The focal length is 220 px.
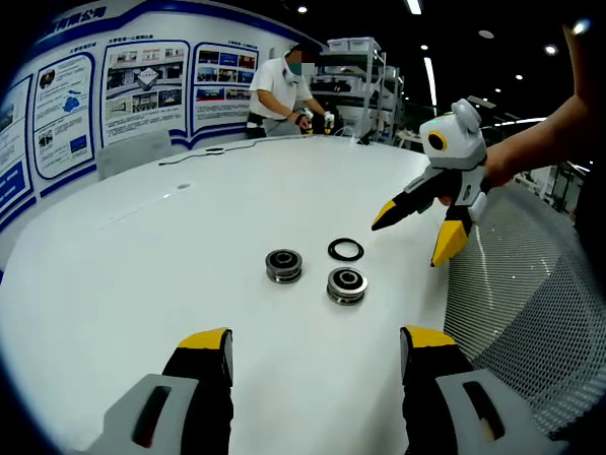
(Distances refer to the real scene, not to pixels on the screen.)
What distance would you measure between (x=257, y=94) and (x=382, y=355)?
1.753m

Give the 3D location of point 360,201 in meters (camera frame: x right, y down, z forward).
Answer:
(0.125, -0.057, 0.453)

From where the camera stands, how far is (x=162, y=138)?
896 millimetres

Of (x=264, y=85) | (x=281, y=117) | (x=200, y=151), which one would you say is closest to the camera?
(x=200, y=151)

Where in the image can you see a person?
(282,86)

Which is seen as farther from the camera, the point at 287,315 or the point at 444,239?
the point at 287,315

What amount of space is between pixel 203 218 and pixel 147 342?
247 millimetres

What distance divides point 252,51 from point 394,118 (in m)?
2.542

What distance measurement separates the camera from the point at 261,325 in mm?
183

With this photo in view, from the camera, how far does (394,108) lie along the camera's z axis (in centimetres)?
289.6

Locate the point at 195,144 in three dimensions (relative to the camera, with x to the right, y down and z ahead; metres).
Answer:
(-1.215, -0.928, 2.073)

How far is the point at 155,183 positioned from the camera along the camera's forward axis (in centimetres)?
53.9

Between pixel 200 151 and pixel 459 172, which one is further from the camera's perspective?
pixel 200 151

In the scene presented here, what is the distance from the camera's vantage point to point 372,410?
110mm

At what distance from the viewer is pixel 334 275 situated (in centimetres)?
22.1

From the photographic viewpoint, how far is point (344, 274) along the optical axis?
0.725 feet

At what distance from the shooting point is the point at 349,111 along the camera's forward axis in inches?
96.90

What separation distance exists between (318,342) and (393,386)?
7.7 cm
